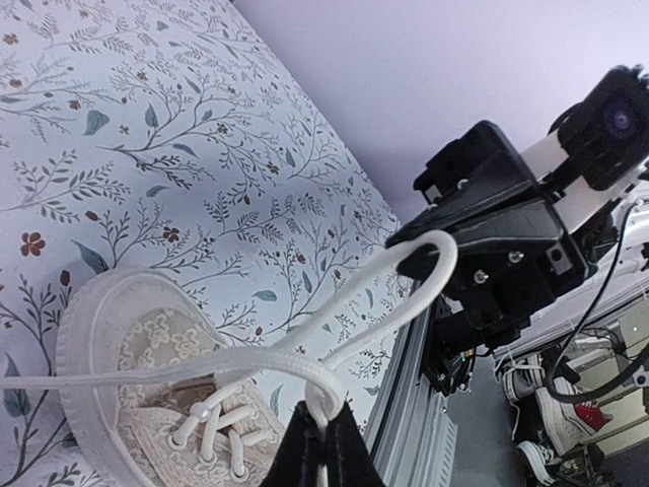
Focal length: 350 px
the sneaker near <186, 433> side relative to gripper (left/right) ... left
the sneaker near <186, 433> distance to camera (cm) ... 12.7
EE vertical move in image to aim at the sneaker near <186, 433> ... down
